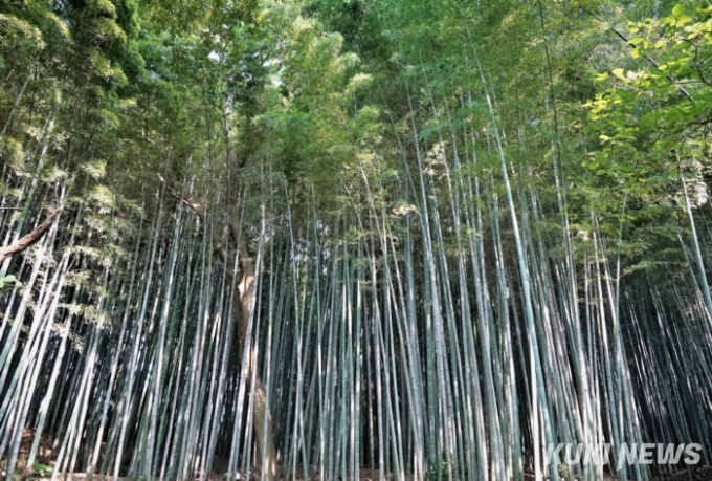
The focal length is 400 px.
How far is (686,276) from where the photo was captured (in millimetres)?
6145

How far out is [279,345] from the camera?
597 cm

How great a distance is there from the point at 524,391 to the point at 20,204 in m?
7.72

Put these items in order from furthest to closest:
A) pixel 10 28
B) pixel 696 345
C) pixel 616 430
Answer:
pixel 696 345 → pixel 616 430 → pixel 10 28

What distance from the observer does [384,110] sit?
17.2ft

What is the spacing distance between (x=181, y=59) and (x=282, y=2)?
155 cm

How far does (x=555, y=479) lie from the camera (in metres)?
2.38

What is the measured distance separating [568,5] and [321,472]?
504 centimetres

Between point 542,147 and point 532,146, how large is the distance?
0.62 ft

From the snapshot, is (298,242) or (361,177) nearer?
(361,177)

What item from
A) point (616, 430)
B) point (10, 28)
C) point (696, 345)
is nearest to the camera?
point (10, 28)

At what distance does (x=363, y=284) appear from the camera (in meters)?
5.24

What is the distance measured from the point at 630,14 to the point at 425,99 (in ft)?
6.26

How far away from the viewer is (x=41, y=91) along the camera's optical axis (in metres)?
3.79

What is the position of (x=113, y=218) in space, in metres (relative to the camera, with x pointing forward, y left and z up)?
(4.53, 2.74, 0.25)

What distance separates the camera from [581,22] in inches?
118

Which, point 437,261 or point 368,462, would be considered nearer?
point 437,261

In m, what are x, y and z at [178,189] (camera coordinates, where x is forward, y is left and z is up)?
(5.70, 2.52, 0.73)

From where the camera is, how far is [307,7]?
616cm

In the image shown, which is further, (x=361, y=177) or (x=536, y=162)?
(x=361, y=177)

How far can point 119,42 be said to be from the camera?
3982mm

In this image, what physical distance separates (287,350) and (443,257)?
10.7ft

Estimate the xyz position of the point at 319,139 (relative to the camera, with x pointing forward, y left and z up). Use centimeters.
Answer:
(432, 39, 108)
